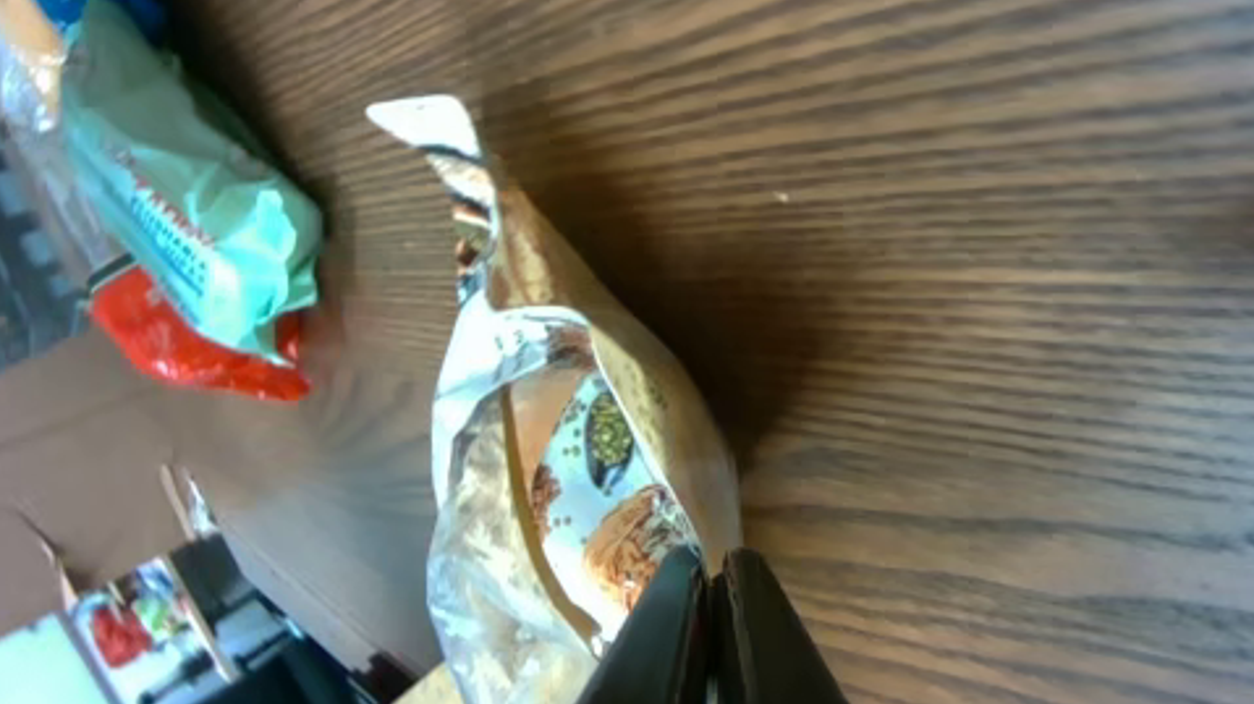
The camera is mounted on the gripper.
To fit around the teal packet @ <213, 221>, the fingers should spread 5.2 cm.
